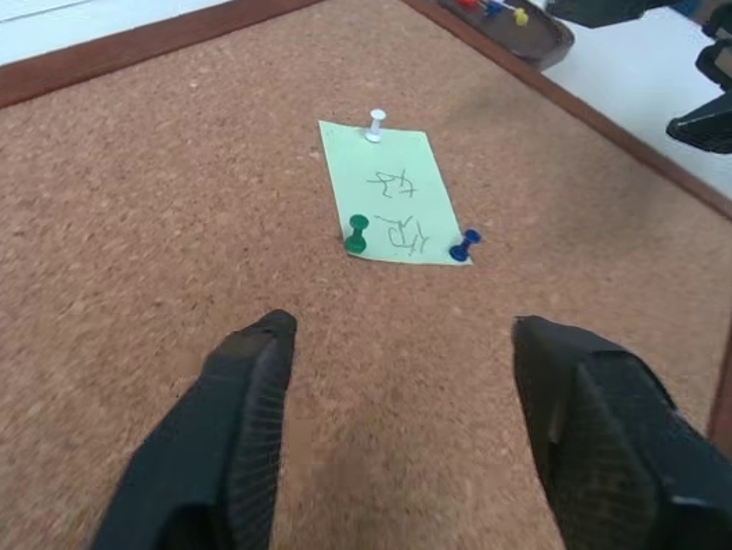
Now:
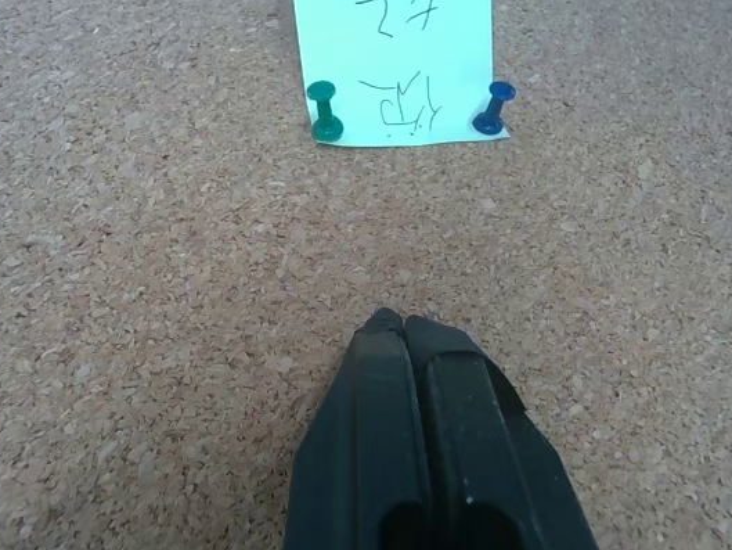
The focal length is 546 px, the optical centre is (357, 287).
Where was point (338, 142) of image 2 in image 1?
[362, 254]
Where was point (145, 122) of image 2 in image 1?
[231, 221]
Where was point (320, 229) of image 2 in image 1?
[351, 315]
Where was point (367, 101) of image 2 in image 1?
[380, 228]
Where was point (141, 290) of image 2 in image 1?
hidden
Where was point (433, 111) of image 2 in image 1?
[423, 239]
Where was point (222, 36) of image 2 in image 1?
[280, 160]
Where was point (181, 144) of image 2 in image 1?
[256, 242]
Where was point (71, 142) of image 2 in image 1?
[180, 229]
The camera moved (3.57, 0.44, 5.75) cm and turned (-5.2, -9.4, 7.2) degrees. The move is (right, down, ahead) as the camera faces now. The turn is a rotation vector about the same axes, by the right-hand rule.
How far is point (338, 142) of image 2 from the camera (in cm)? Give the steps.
In image 1: (362, 254)
Lens distortion: small
Corrected for the turn = (362, 254) rotated by (5.2, 9.4, -7.2) degrees = (445, 197)
Shift in x = 445 − 338 = 107 px
Pixels from centre = 445 − 357 = 88 px
Depth = (focal length × move right − pixels from centre × move ahead) ÷ shift = (546 × 3.57 − 88 × 5.75) ÷ 107 = (1949.22 − 506) ÷ 107 = 1443.22 ÷ 107 = 13.5 cm
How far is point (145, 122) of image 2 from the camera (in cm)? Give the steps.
In image 1: (231, 221)
Lens distortion: small
Corrected for the turn = (231, 221) rotated by (5.2, 9.4, -7.2) degrees = (311, 183)
Shift in x = 311 − 145 = 166 px
Pixels from centre = 311 − 357 = -46 px
Depth = (focal length × move right − pixels from centre × move ahead) ÷ shift = (546 × 3.57 − (-46) × 5.75) ÷ 166 = (1949.22 − (-264.5)) ÷ 166 = 2213.72 ÷ 166 = 13.3 cm
